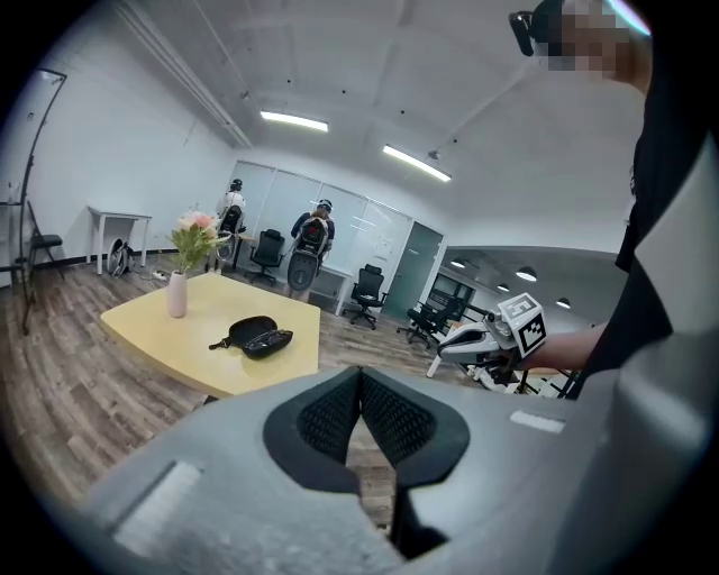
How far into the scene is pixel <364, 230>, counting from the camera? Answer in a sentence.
Along the camera's viewing axis, pixel <364, 230> is 3678 mm out.
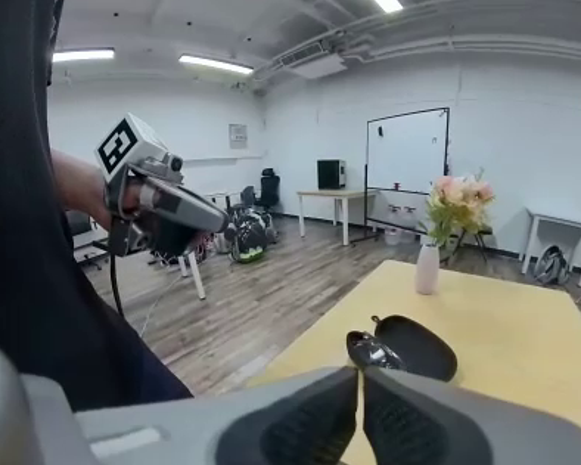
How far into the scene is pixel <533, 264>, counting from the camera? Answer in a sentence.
Along the camera's viewing axis, pixel <533, 264> is 1765 mm out.
